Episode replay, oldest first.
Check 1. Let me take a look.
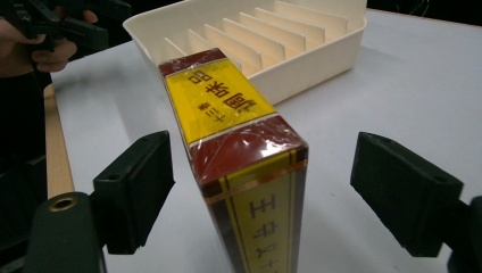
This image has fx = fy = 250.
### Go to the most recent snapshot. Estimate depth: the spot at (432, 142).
About 0.197 meters.

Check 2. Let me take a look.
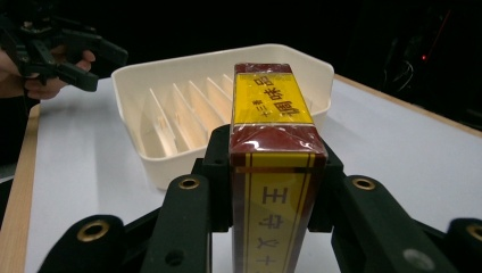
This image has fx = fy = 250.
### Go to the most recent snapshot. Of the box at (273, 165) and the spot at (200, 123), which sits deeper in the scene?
The spot at (200, 123).

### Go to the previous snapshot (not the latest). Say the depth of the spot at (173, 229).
About 0.177 meters.

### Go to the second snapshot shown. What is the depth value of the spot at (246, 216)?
About 0.080 meters.

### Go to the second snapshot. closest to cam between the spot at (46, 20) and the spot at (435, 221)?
The spot at (435, 221).

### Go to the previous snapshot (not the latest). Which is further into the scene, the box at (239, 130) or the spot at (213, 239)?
The spot at (213, 239).

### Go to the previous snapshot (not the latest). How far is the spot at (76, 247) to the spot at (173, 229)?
About 0.136 meters.

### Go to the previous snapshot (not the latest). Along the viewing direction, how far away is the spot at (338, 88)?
About 0.269 meters.

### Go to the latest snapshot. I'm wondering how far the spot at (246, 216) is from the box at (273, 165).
About 0.023 meters.

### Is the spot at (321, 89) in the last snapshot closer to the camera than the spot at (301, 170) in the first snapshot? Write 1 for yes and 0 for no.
0

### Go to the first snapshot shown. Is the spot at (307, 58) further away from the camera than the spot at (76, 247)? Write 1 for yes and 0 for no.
1

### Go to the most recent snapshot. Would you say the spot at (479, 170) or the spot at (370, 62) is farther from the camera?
The spot at (370, 62).

